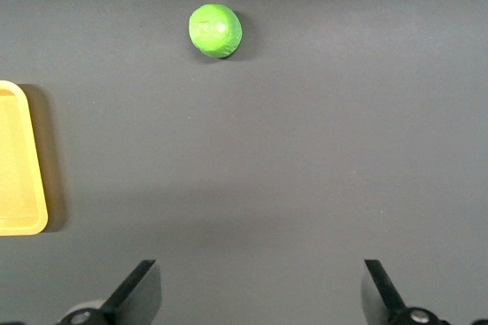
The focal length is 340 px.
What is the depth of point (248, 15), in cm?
54.0
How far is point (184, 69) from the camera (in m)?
0.559
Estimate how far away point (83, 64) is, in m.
0.563
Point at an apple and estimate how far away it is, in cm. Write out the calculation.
Pixel: (214, 30)
Opposite edges: (215, 3), (215, 58)
Span in the image = 58 - 3 = 55 px
True span: about 7.5 cm
Depth = focal length * true span / span in the image = 340 * 7.5 / 55 = 46.4 cm
